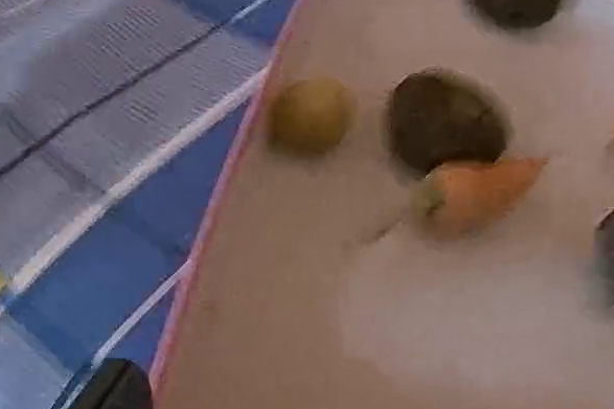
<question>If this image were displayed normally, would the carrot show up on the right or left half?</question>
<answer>Right.</answer>
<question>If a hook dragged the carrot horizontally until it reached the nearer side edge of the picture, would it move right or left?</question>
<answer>Right.</answer>
